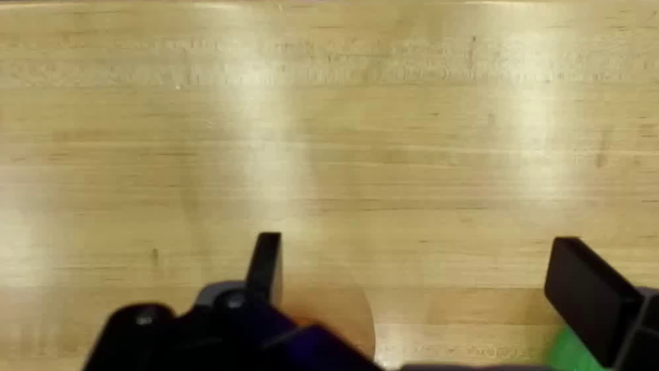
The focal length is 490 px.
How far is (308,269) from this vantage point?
12.47 inches

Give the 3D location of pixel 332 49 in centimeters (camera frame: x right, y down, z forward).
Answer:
(0.2, -8.2, 29.6)

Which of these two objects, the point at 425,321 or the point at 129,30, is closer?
the point at 129,30

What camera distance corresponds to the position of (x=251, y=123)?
11.95 inches

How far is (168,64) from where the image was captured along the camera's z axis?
11.79 inches

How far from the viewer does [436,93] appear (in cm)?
29.8

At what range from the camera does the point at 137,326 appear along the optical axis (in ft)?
0.329

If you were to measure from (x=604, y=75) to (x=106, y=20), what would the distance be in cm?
30.1

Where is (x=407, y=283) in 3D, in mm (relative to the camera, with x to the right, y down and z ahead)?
(51, 64, 317)

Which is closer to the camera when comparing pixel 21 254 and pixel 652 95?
pixel 652 95

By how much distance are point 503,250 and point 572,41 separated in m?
0.133

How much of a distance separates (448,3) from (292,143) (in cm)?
12.4

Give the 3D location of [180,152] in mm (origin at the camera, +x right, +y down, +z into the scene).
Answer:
(-94, -20, 307)

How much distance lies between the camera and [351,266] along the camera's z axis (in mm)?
316

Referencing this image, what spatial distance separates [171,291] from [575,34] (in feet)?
0.979

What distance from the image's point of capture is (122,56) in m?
0.299

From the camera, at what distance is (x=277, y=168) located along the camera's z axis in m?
0.308

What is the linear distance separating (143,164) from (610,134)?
0.955 ft

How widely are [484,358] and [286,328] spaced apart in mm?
267

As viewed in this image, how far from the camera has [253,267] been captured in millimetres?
130
